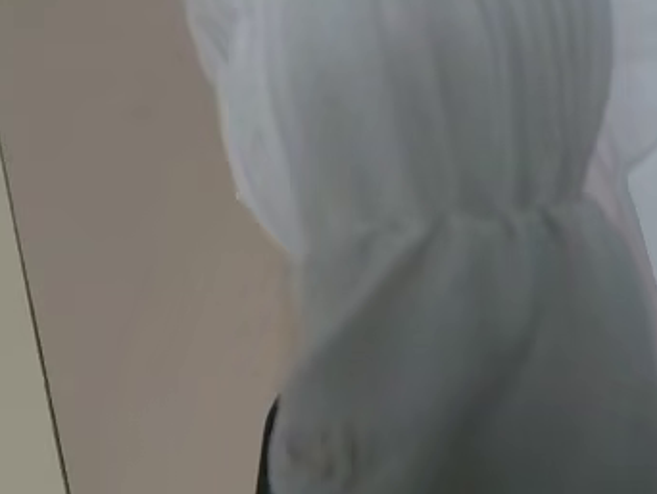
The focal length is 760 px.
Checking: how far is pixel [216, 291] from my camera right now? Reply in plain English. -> The estimated depth of pixel [216, 291] from the camera is 27.6 centimeters.
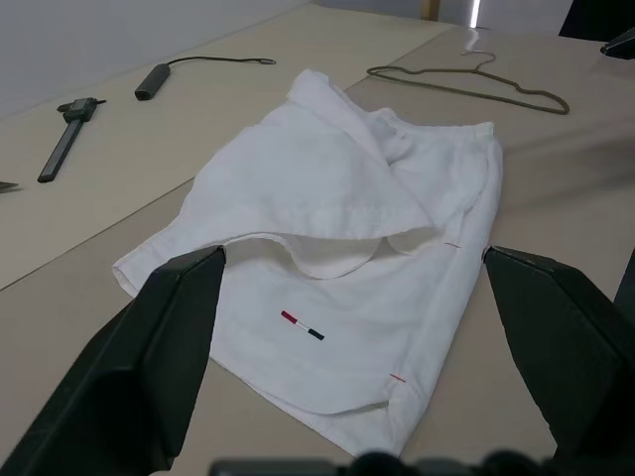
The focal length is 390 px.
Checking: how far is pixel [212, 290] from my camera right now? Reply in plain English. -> The estimated depth of pixel [212, 290] from the camera is 9.3 centimeters.
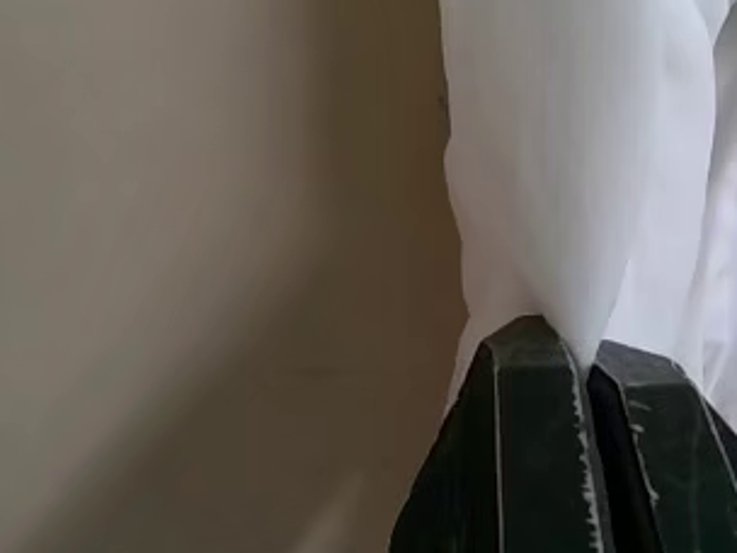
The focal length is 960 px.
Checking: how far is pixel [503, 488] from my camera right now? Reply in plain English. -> The estimated depth of pixel [503, 488] from the camera is 6.5 centimeters.
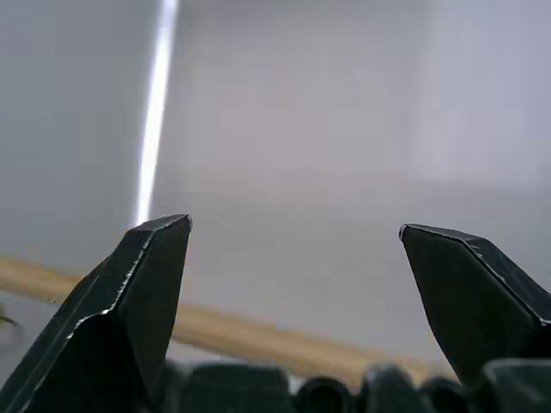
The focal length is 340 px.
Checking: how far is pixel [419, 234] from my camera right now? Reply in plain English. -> The estimated depth of pixel [419, 234] from the camera is 9.4 centimeters.
